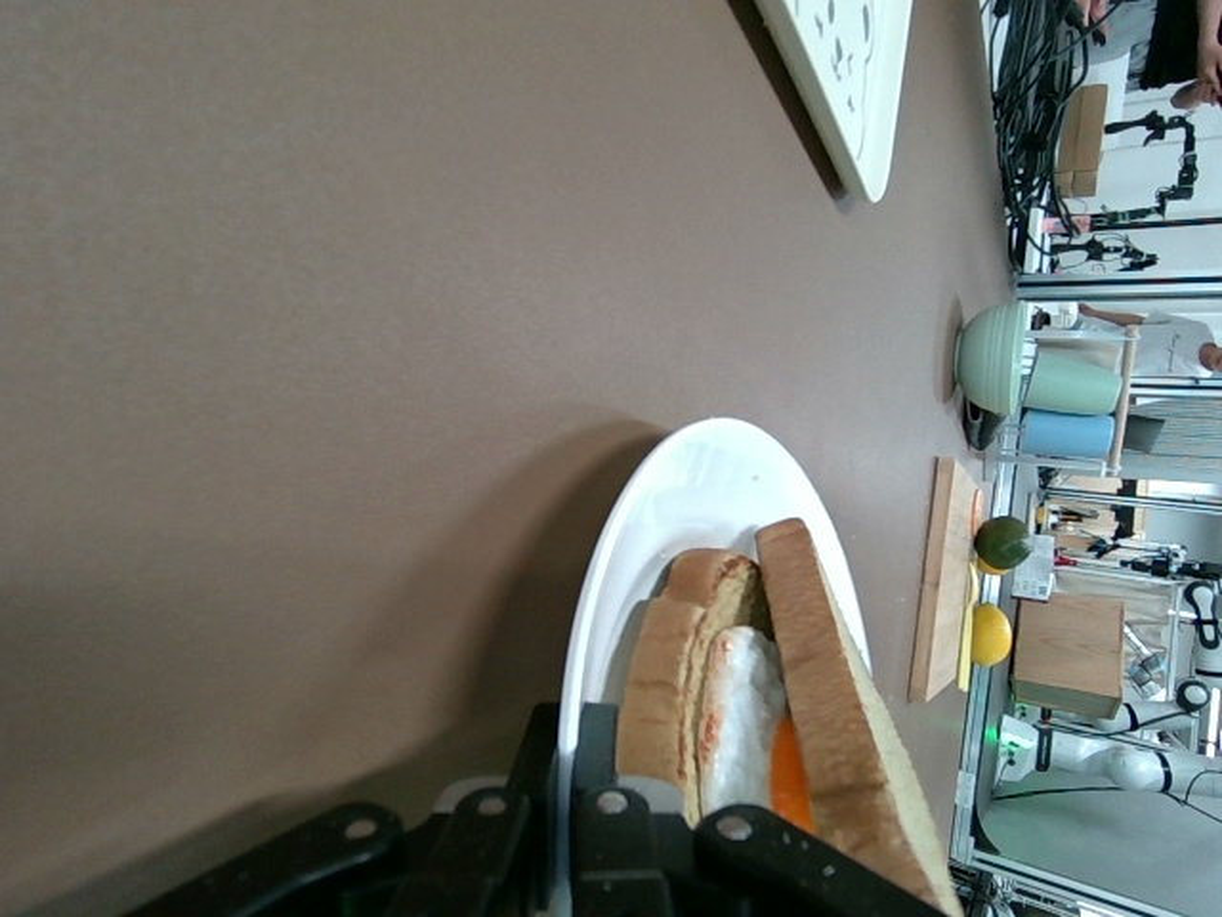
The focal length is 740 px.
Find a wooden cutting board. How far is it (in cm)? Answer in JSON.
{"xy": [948, 549], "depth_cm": 74.3}
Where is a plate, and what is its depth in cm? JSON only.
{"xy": [718, 478], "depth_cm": 21.3}
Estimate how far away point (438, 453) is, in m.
0.15
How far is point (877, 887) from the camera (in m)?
0.10
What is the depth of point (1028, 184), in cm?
112.4
